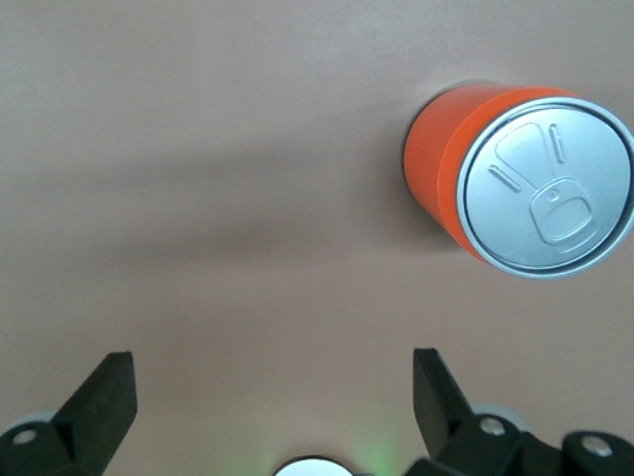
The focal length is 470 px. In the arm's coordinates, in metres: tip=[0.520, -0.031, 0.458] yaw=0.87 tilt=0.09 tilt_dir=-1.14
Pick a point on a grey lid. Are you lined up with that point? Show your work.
Grey lid: pixel (551, 182)
Spot straight below the gripper: (308, 158)
Error right in the image ≈ 0.219 m
Error up in the image ≈ 0.008 m (as if seen from straight overhead; perspective puts the point's pixel below the landing spot)
Image right, in the arm's axes = (cos(yaw), sin(yaw)) = (cos(0.87), sin(0.87)) = (0.645, 0.764)
Image up, in the arm's axes = (-sin(yaw), cos(yaw)) = (-0.764, 0.645)
Move = error right × image right + error up × image up = 0.219 × (0.645, 0.764) + 0.008 × (-0.764, 0.645) = (0.135, 0.172) m
Goal = tip + move = (0.520, -0.031) + (0.135, 0.172) = (0.655, 0.141) m
Length of the move = √(0.135² + 0.172²) = 0.219 m
Lined up (within 0.02 m)? 0.219 ≥ 0.02, so no
